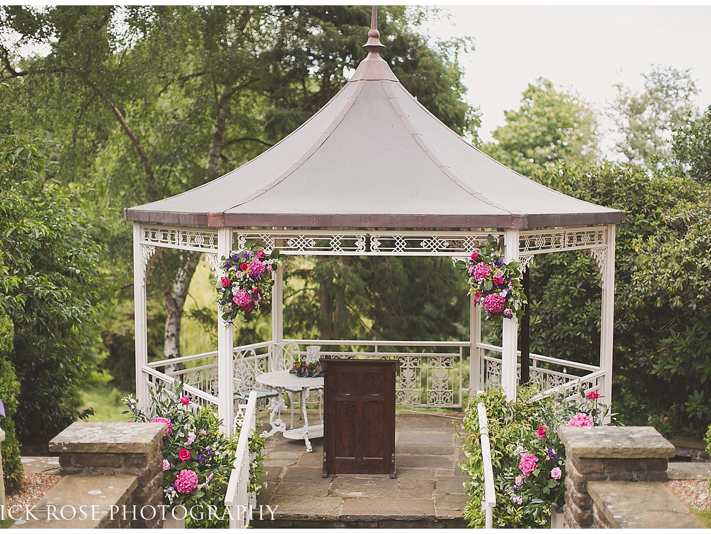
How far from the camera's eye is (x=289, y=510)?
6050mm

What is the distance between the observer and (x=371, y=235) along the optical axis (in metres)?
6.27

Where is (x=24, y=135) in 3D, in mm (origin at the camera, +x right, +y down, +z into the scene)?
(-5667, -2245, 11507)

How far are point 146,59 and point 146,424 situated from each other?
9.77 meters

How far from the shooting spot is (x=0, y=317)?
491 cm

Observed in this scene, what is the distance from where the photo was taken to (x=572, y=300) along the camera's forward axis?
31.8 feet

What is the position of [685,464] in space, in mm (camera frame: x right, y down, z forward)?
(2677, 1596, 5393)

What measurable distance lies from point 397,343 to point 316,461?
2.73 m

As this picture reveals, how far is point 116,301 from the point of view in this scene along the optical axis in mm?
15615

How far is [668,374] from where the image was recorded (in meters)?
8.83

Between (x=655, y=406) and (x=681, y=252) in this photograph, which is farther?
(x=655, y=406)

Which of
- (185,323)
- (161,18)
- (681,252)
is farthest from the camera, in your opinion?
(185,323)

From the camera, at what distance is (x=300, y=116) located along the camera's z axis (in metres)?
13.8

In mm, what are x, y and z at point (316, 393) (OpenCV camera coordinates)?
(-593, 1912, 10124)

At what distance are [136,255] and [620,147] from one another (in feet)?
63.2

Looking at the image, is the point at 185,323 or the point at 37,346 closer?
the point at 37,346

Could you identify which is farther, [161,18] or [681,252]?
[161,18]

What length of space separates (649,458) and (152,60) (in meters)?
11.6

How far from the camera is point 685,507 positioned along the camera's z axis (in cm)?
417

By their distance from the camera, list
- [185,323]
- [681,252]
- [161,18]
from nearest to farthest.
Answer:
[681,252] → [161,18] → [185,323]

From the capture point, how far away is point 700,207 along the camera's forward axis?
8.14 meters

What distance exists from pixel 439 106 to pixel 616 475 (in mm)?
10003

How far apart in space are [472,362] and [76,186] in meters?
7.56
